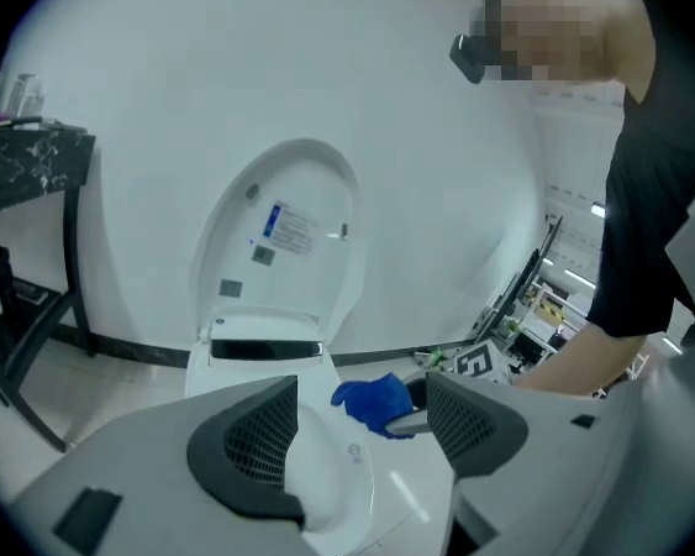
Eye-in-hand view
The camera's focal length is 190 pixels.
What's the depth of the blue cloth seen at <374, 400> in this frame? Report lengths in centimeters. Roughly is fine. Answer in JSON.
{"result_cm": 25}
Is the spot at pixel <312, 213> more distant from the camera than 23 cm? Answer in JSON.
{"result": true}
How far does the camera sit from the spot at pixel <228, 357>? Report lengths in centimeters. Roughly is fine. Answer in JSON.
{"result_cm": 37}
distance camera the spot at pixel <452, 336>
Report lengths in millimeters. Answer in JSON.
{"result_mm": 1785}
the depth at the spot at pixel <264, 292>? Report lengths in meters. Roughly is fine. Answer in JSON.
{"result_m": 0.47}
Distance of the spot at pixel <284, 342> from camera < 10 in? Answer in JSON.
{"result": false}
